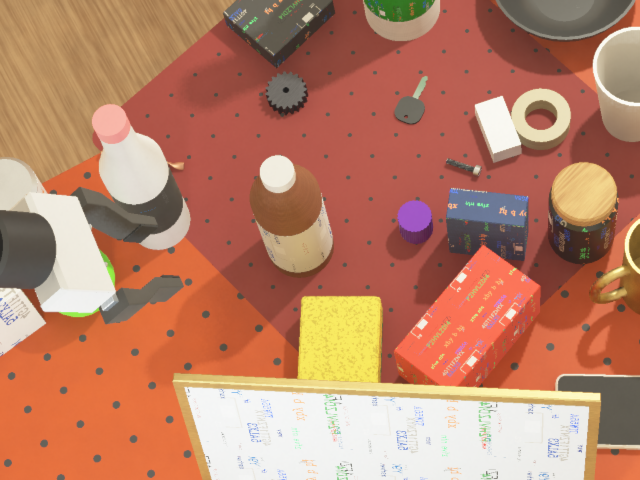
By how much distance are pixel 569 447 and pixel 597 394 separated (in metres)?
0.082

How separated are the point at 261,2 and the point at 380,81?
0.473 feet

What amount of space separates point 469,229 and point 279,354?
0.216 meters

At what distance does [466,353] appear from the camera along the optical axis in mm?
1591

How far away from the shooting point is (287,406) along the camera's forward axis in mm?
1474

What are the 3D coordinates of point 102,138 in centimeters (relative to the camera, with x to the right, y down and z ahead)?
(-18.7, -8.7, 154.1)

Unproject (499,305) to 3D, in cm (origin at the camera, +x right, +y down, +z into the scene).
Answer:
(16.1, 5.9, 160.5)

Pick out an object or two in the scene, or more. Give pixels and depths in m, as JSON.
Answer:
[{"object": "jar", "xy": [582, 213], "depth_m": 1.591}, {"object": "block", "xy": [498, 129], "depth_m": 1.724}]

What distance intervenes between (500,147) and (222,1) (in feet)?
3.699

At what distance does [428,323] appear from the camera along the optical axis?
1606 mm

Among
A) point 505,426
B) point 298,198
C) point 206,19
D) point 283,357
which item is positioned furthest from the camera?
point 206,19

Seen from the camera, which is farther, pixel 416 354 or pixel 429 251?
pixel 429 251

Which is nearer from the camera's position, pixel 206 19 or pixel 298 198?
pixel 298 198

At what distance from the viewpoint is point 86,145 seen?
269.4cm

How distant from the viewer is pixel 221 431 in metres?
1.522

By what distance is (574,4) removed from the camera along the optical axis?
1.785 metres

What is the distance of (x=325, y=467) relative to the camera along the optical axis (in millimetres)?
1558

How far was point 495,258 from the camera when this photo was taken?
5.320ft
